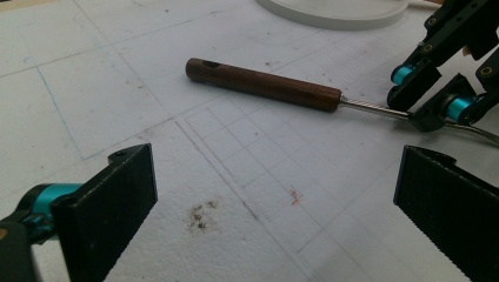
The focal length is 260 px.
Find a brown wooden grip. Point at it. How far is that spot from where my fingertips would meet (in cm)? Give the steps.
Where the fingertips would meet: at (271, 157), depth: about 11.4 cm
Brown wooden grip: at (288, 91), depth: about 19.9 cm
Ahead = object depth - fingertip depth = 19.9 - 11.4 = 8.5 cm
Right of the fingertips: about 2.1 cm
Down from the fingertips: about -4.6 cm
Distance = sqrt(ahead^2 + right^2 + down^2) = sqrt(8.5^2 + 2.1^2 + (-4.6)^2) = 9.9 cm
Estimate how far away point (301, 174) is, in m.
0.164
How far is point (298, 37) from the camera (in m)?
0.275
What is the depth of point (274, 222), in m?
0.143
